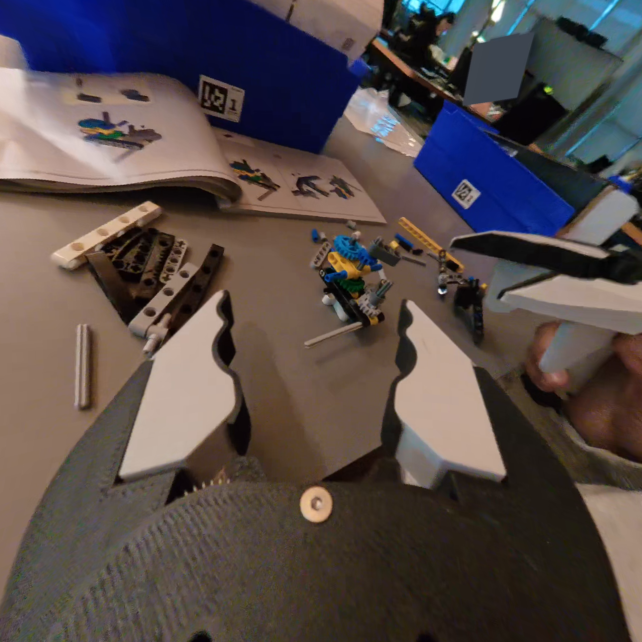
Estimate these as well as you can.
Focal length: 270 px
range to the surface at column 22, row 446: 98 mm
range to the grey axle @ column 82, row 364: 116 mm
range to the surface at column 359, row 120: 528 mm
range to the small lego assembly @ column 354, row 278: 188 mm
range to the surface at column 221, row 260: 186 mm
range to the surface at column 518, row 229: 401 mm
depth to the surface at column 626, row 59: 4245 mm
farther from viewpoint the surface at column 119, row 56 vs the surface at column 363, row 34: The surface at column 363, row 34
